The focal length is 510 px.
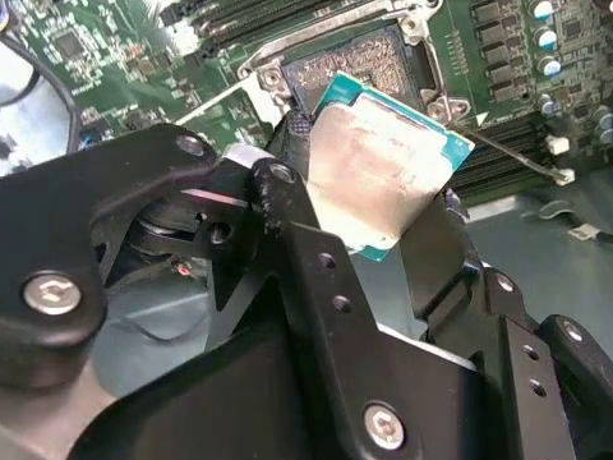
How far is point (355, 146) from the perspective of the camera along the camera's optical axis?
0.450 ft

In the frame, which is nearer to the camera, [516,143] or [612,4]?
[612,4]

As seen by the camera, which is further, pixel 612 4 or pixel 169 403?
pixel 612 4

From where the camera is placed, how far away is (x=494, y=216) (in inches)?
11.20

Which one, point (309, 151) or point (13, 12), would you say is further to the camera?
point (13, 12)

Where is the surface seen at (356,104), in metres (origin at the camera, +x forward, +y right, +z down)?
(0.134, 0.013, -0.034)

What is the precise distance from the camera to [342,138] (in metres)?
0.137

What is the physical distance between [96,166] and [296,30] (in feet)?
0.562

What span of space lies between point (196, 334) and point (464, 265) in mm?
220

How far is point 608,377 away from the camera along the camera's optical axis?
9.7 centimetres

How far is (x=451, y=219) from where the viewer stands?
5.44 inches

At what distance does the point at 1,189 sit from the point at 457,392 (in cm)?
7.6

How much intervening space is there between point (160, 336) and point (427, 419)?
269 mm

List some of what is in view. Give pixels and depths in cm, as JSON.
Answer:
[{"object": "cpu", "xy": [373, 168], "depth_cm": 14.0}, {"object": "thin locking lever", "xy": [534, 165], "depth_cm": 26.3}]

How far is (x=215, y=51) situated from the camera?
0.240 m

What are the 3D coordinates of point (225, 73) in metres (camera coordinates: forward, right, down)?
(0.250, -0.040, -0.078)

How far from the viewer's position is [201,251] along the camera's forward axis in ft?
0.350

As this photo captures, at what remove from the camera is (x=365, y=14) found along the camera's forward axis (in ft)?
0.743
